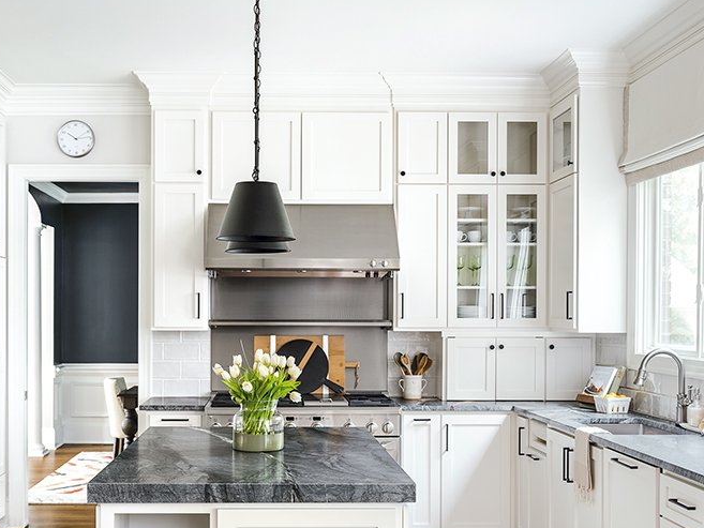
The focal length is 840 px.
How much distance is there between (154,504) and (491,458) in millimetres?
2890

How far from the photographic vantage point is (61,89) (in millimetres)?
5302

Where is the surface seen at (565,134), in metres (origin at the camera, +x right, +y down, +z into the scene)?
(1.24, -0.75, 5.14)

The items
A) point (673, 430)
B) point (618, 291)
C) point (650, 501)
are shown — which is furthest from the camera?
point (618, 291)

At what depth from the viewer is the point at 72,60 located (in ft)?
15.6

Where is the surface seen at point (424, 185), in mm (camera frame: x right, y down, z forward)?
(437, -473, 5281)

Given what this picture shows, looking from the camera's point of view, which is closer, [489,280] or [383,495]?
[383,495]

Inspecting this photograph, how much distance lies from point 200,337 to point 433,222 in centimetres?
164

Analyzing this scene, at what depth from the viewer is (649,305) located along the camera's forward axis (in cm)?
477

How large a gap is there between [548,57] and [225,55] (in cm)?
182

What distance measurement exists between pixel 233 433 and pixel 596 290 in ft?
8.06

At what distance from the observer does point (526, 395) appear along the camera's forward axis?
530cm

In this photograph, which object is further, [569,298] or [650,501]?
[569,298]

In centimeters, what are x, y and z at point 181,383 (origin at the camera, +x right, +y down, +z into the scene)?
(-109, 77, 527)

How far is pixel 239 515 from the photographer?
258 centimetres

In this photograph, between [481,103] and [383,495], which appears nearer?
[383,495]

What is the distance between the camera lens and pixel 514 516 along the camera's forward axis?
5.00 m

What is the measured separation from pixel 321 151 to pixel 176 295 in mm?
1254

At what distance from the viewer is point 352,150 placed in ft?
17.2

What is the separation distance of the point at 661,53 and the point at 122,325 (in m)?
5.85

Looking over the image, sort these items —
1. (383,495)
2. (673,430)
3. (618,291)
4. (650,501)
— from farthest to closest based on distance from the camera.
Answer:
1. (618,291)
2. (673,430)
3. (650,501)
4. (383,495)

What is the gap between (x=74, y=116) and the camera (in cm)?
537

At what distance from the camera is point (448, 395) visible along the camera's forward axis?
525cm
